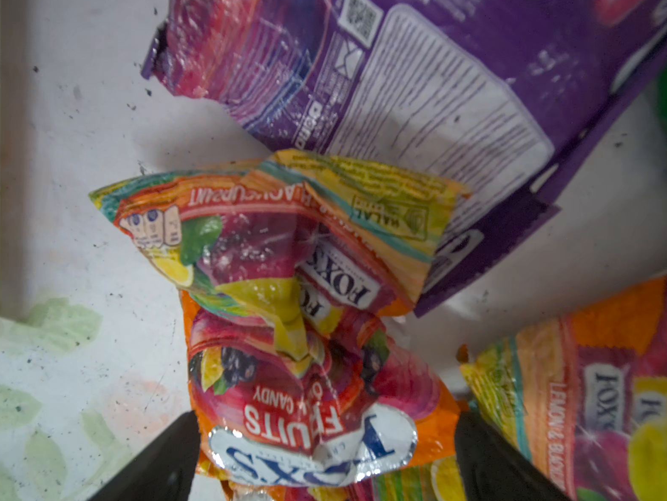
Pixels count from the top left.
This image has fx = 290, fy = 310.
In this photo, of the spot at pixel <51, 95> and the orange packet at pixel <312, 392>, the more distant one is the spot at pixel <51, 95>.
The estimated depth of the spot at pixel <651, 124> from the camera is 11.8 cm.
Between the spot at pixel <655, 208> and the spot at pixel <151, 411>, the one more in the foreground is the spot at pixel <655, 208>.
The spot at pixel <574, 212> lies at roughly 12.6 cm from the camera.
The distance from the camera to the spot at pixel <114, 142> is 13.0 cm.
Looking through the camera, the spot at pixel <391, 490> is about 12.5 cm away.
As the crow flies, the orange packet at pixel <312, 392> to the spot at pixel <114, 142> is 13.4 cm.
